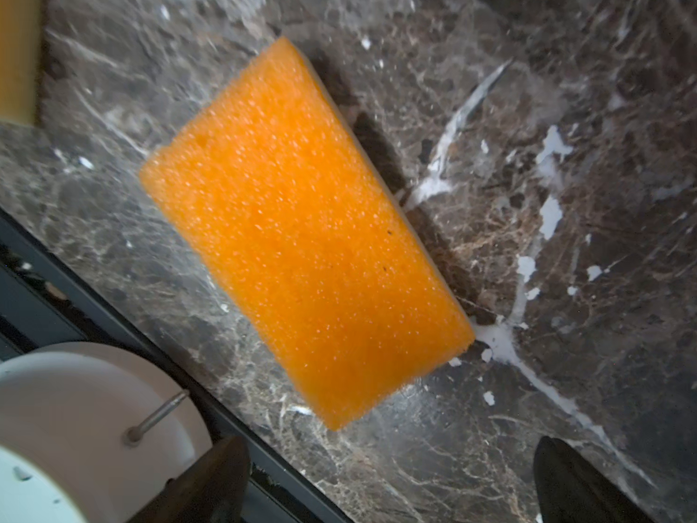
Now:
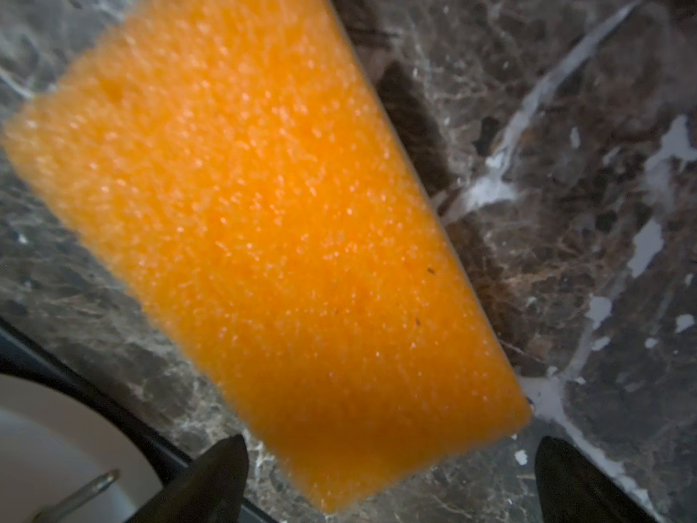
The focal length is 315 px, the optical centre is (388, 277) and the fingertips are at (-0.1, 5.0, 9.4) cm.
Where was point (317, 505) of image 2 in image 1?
[326, 424]
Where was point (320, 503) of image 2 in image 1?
[328, 420]
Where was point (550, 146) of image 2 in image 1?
[468, 153]
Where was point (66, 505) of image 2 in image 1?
[151, 418]
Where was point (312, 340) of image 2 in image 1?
[316, 288]
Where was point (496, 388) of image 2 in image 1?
[444, 314]
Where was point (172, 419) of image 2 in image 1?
[218, 377]
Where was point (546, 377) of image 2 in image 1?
[496, 324]
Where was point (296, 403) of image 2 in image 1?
[307, 336]
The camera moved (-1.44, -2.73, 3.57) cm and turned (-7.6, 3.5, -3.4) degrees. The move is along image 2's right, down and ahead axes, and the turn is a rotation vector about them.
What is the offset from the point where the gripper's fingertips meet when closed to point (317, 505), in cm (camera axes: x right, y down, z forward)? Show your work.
In image 1: (326, 424)
Lens distortion: small
Without the rotation = (326, 424) rotated by (7.6, -3.5, 3.4) degrees = (302, 373)
Parallax in y = 373 - 505 = -132 px
Pixels from centre = 373 - 277 = 96 px
Depth = (focal length · move down - pixels from centre · move ahead) / parallax = (315 · (-2.73) - 96 · 3.57) / (-132) = (-859.95 - 342.72) / (-132) = -1202.67 / (-132) = 9.1 cm
Right of the camera ≈ -2.1 cm
Down from the camera ≈ 6.2 cm
From the fingertips = (right, down, depth) - fingertips = (-2.1, 6.2, 9.1) - (-0.1, 5.0, 9.4) = (-2.0, 1.2, -0.3) cm
Is that point where the fingertips would close? yes
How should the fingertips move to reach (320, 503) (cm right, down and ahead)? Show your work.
In image 1: (328, 420)
Lens distortion: small
Without the rotation = (328, 420) rotated by (7.6, -3.5, 3.4) degrees = (304, 370)
Parallax in y = 370 - 503 = -133 px
Pixels from centre = 370 - 277 = 93 px
Depth = (focal length · move down - pixels from centre · move ahead) / parallax = (315 · (-2.73) - 93 · 3.57) / (-133) = (-859.95 - 332.01) / (-133) = -1191.96 / (-133) = 9.0 cm
Right of the camera ≈ -2.0 cm
Down from the camera ≈ 6.0 cm
From the fingertips = (right, down, depth) - fingertips = (-2.0, 6.0, 9.0) - (-0.1, 5.0, 9.4) = (-1.9, 1.0, -0.4) cm
Is that point where the fingertips would close? yes
